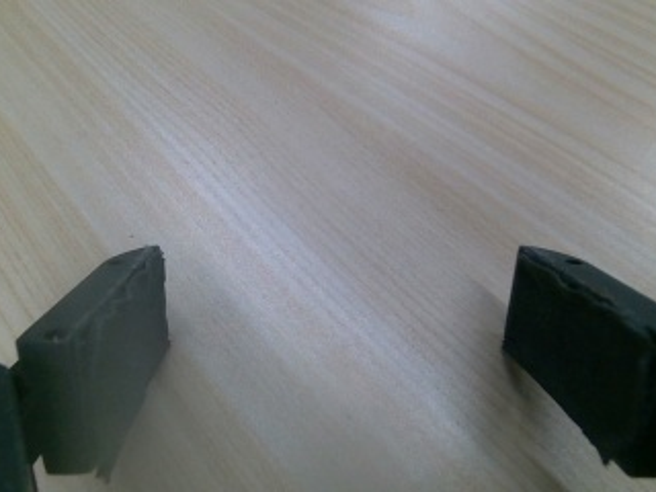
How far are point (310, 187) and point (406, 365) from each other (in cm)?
5.4

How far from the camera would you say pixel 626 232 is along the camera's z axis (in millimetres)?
123

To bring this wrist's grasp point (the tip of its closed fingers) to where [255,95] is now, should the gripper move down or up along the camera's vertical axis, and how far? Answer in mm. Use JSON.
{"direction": "up", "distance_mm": 54}

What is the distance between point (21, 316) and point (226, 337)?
0.051 metres

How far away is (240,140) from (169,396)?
0.074 metres

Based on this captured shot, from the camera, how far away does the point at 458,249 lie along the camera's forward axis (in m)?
0.118

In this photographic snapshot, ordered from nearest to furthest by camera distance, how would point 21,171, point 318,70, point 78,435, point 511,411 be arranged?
point 78,435 < point 511,411 < point 21,171 < point 318,70

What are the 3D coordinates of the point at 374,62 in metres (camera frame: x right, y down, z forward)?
(0.015, -0.061, 0.150)

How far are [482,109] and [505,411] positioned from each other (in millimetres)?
90

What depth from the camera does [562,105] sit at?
0.474 feet

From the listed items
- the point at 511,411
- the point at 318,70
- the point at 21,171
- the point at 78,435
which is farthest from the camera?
the point at 318,70

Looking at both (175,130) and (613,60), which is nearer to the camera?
(175,130)

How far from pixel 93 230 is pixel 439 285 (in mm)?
91

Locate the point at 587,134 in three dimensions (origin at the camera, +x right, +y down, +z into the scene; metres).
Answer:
(0.078, -0.034, 0.139)

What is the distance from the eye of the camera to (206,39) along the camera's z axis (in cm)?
15.2

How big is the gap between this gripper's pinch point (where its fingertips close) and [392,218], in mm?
23

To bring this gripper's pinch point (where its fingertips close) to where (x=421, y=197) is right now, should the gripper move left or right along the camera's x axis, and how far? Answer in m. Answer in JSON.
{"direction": "right", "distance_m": 0.025}

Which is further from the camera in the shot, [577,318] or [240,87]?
[240,87]

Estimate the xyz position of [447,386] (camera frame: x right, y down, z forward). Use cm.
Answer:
(2.7, 3.1, 10.1)

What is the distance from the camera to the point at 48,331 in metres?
0.058

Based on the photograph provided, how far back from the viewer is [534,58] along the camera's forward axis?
15.4cm

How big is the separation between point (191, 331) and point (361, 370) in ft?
0.134

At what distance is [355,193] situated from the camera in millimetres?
125

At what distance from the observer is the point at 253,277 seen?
11.1 cm

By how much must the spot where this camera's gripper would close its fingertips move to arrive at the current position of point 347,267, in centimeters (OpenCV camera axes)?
(0.4, -0.1, 0.1)

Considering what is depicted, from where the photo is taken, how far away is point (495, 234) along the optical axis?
121mm
